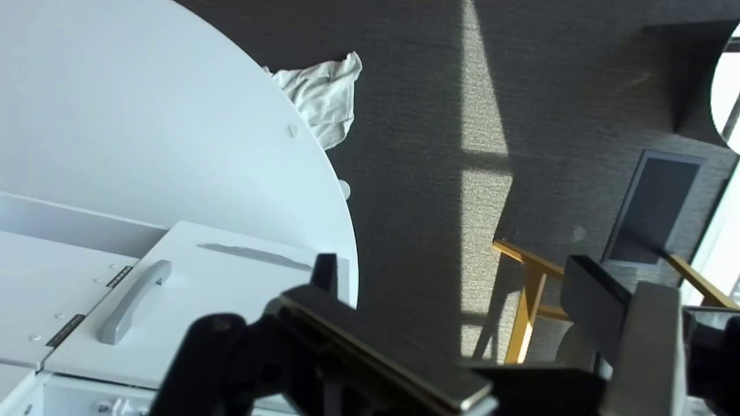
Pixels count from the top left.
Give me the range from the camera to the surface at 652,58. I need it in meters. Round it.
The depth is 1.61 meters.
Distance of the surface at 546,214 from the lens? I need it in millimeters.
1843 millimeters.
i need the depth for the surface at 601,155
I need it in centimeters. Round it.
Its depth is about 175 centimeters.
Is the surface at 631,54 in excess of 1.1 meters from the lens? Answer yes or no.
yes
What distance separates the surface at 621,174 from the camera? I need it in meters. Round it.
Around 1.79 meters.
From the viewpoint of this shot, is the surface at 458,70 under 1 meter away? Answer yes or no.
no
